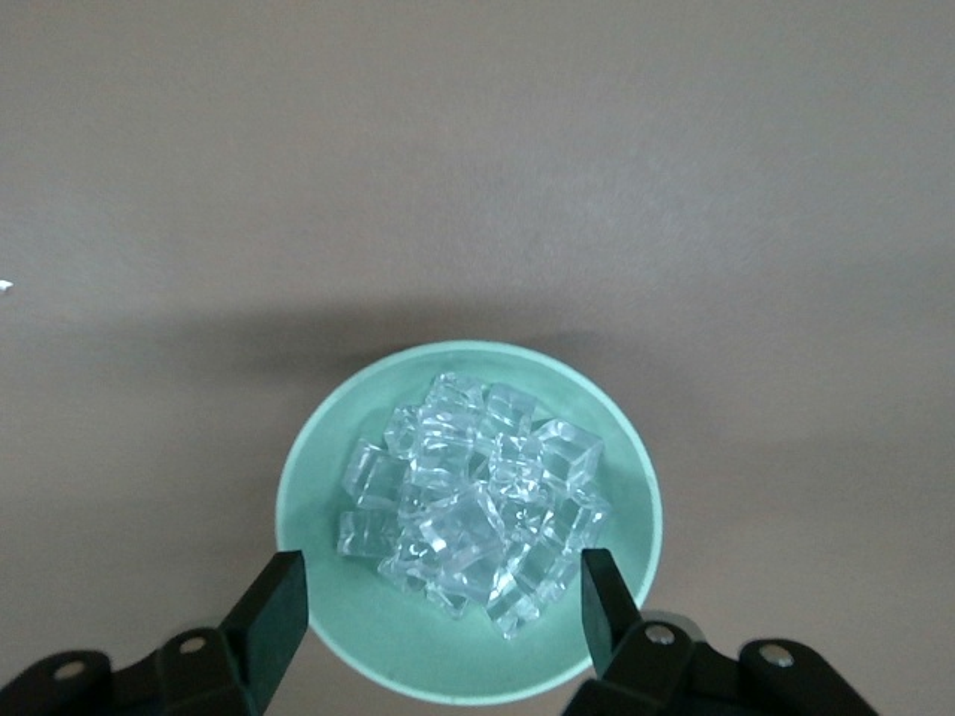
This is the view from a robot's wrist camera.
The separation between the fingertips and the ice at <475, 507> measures eight centimetres.
